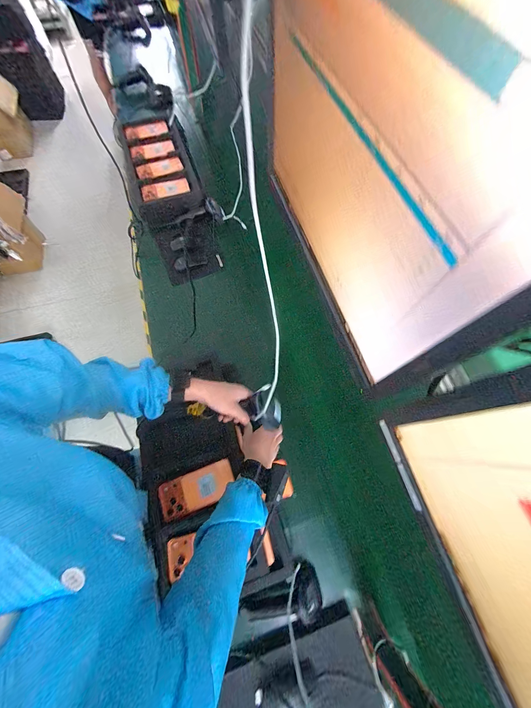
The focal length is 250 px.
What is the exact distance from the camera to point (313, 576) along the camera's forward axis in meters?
0.55

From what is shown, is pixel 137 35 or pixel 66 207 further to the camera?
pixel 66 207

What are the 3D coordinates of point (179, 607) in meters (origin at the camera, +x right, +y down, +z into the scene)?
(-0.105, 0.309, 0.307)

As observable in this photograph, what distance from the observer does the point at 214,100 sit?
1047 millimetres

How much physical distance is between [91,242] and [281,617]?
6.849 ft

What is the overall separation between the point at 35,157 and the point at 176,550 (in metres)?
2.66

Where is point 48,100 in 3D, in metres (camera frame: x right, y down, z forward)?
(-1.533, -1.792, 1.783)

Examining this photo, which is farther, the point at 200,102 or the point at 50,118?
the point at 50,118

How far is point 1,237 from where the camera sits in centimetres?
131.5

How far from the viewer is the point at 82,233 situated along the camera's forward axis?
1.69m

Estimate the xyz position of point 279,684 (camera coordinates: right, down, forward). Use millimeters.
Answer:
(26, 622, 474)

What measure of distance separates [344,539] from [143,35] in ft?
7.76

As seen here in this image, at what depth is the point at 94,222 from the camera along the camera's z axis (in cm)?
172.9

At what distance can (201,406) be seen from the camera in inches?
20.74

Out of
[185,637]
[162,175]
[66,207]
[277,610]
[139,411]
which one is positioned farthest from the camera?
[66,207]

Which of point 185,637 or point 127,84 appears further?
point 127,84

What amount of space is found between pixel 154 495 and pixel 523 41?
695 millimetres

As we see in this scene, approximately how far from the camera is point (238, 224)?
864 mm

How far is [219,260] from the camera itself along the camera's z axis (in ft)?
2.75

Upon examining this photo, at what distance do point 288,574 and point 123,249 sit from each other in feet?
6.24

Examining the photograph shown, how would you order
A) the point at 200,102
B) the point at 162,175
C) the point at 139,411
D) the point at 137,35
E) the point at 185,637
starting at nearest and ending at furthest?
the point at 185,637
the point at 139,411
the point at 162,175
the point at 200,102
the point at 137,35

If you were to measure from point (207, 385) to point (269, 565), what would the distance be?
0.40 m

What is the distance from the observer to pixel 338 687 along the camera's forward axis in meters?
0.48
